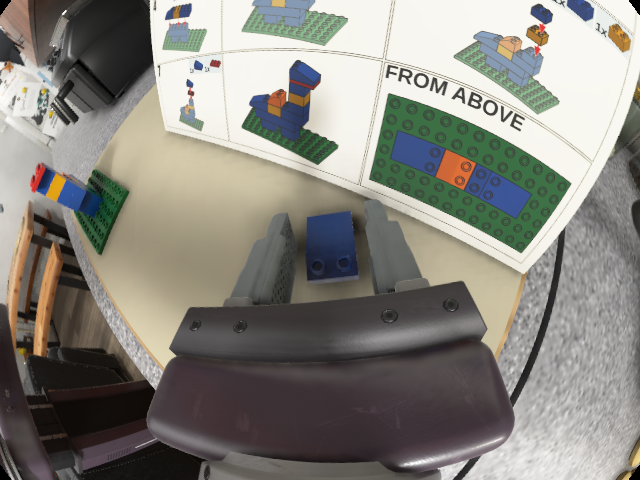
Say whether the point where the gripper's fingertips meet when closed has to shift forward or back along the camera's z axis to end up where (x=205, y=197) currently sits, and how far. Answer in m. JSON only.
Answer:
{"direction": "forward", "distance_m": 0.049}

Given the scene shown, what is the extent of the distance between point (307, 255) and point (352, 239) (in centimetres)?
3.0

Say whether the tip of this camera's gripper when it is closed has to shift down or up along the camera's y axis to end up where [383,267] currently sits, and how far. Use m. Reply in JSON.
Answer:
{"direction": "down", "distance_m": 0.021}

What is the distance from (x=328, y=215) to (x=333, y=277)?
0.047 meters

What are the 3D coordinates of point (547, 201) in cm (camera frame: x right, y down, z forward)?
(13.5, -2.3, 9.2)

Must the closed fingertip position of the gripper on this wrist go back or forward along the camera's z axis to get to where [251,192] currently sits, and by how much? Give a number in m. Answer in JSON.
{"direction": "forward", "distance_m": 0.040}

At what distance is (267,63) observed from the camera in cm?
13.2

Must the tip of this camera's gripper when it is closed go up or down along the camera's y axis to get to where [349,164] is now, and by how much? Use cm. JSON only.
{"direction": "up", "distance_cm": 4.2}

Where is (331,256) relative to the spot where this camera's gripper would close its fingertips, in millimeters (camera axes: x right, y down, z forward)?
(1, 20, -9)

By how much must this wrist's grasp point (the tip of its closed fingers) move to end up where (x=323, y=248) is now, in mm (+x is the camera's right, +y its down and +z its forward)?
(-4, 15, -5)

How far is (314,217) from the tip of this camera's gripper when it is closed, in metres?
0.018

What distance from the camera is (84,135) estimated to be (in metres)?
0.433

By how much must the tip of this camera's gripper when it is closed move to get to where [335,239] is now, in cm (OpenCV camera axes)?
(0.4, 1.0, -0.2)

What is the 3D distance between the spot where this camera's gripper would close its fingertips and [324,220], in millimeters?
11

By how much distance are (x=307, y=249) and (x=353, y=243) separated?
2.9 cm

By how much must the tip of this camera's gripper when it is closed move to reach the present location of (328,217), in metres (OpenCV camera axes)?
(0.000, -0.006, 0.011)

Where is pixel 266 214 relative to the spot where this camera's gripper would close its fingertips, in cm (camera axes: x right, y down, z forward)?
(-4.8, -1.0, 3.0)

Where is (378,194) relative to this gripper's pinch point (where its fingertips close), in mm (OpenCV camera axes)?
(35, -22, 7)

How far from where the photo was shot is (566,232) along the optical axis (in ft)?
0.453

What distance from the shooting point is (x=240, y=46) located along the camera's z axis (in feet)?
0.425
